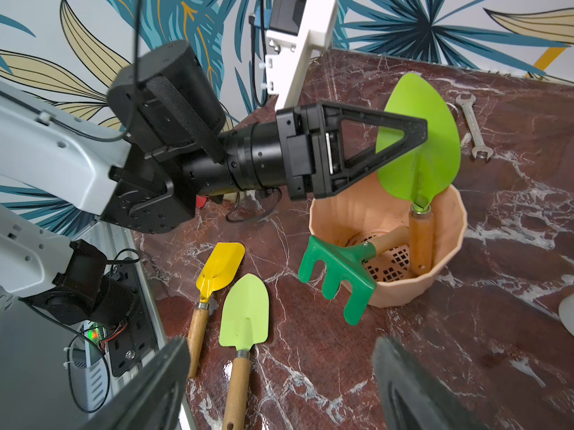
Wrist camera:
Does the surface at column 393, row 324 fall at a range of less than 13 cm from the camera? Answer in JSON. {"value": false}
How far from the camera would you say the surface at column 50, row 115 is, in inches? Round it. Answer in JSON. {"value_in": 7}
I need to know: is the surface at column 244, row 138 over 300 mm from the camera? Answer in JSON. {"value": false}
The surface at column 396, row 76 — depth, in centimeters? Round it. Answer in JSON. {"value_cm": 54}
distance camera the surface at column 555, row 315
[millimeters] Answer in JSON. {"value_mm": 252}
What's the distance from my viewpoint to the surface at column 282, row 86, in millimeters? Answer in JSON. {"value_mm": 198}
